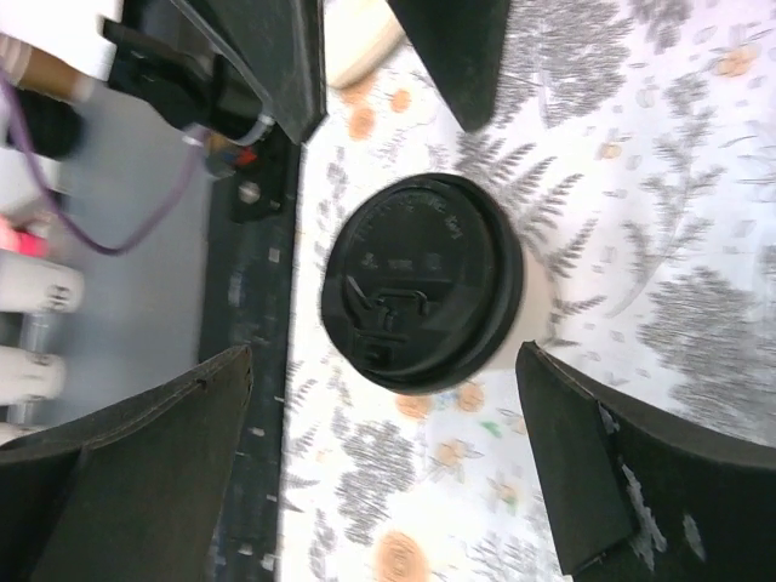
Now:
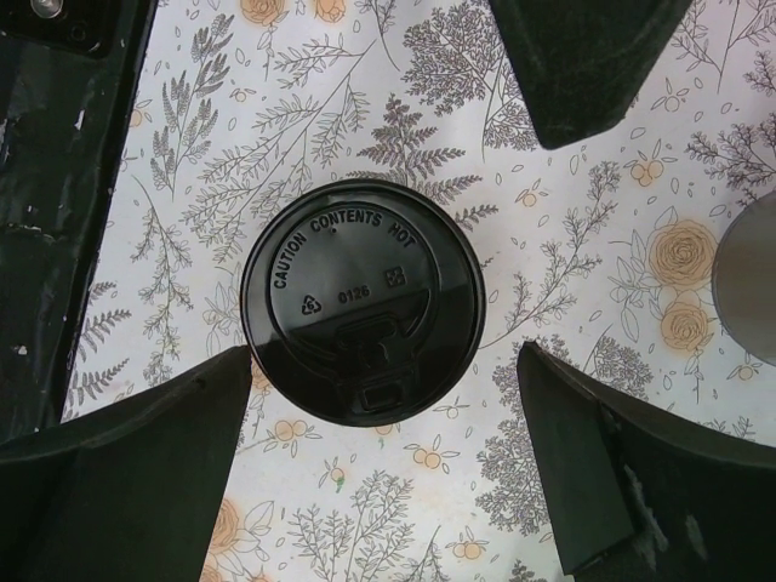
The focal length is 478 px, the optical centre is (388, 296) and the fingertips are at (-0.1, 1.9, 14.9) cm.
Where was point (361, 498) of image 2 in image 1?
[541, 519]
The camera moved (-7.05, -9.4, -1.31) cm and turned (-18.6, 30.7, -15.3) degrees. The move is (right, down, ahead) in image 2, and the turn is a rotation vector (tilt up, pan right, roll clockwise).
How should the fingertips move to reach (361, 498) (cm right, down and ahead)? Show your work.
Match in image 1: (541, 519)
Lens distortion: small
Without the rotation = (541, 519) rotated by (18.6, -30.7, 15.3) degrees = (238, 344)
Parallax in y = 344 - 498 = -154 px
Pixels from centre = 344 - 296 = 48 px
Depth = (focal length · move down - pixels from centre · move ahead) / parallax = (478 · (-9.4) - 48 · (-1.31)) / (-154) = (-4493.2 - (-62.88)) / (-154) = -4430.32 / (-154) = 28.8 cm
Right of the camera = (x - centre x) · depth / focal length = (361 - 388) · 28.8 / 478 = -1.6 cm
Down from the camera = (y - centre y) · depth / focal length = (498 - 296) · 28.8 / 478 = 12.2 cm
Offset = (right, down, depth) - fingertips = (-1.6, 12.2, 28.8) - (-0.1, 1.9, 14.9) = (-1.5, 10.3, 13.9) cm
Between the fingers? no
